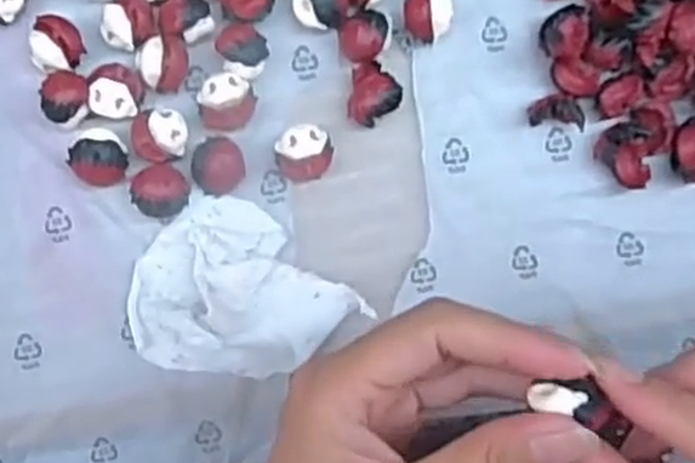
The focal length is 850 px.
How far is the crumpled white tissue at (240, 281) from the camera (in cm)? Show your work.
Edges: (126, 312), (375, 312)
True size ≈ 8.8 cm
Size in pixels = 375 - 126 = 249 px
Depth = focal length · true size / size in pixels = 850 · 8.8 / 249 = 30.0 cm
